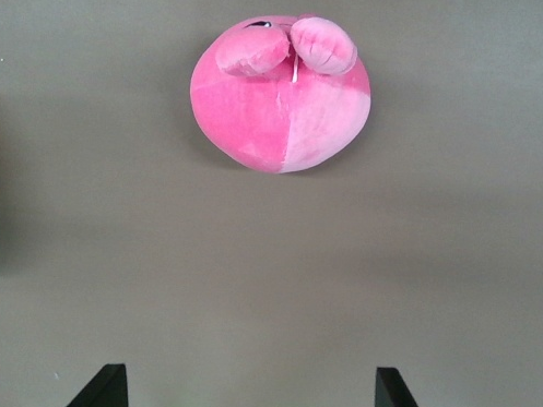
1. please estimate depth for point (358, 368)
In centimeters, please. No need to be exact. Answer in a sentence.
Point (358, 368) lies at roughly 63 cm from the camera.
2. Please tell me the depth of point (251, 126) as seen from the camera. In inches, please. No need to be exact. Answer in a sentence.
The camera sees point (251, 126) at a depth of 16 in.
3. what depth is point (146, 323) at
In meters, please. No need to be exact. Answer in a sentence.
Point (146, 323) appears at a camera distance of 0.61 m.
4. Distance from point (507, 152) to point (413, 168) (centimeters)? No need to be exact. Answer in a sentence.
Measured point to point, point (413, 168) and point (507, 152) are 12 cm apart.
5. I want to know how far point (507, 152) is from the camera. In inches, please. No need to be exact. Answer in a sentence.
Along the camera's viewing axis, point (507, 152) is 21 in out.
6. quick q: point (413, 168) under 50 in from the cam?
yep
